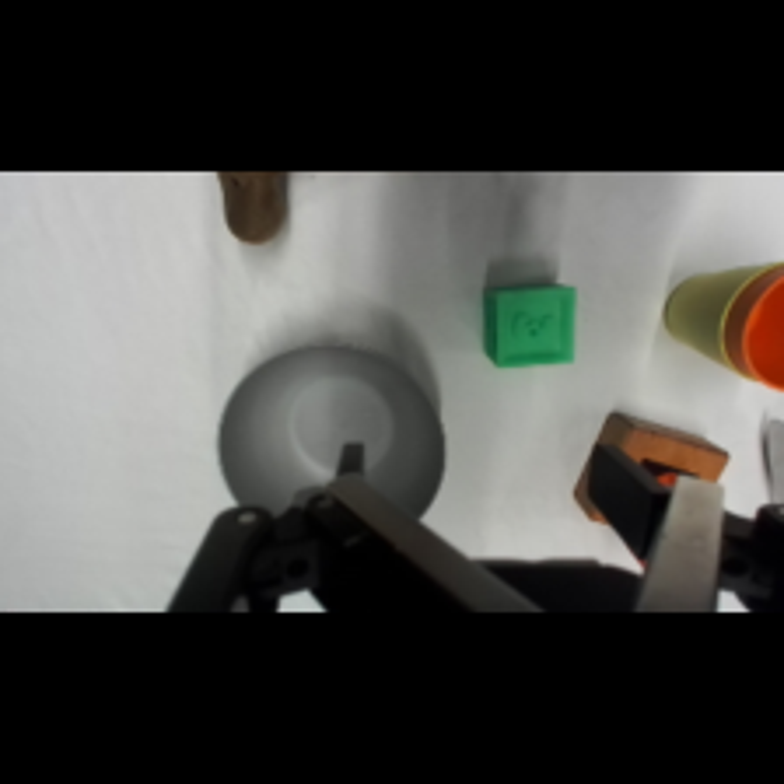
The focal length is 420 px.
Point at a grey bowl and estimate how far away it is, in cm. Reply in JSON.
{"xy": [330, 428], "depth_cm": 37.7}
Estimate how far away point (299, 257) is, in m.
0.339
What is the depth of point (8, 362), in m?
0.365
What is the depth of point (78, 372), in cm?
36.7
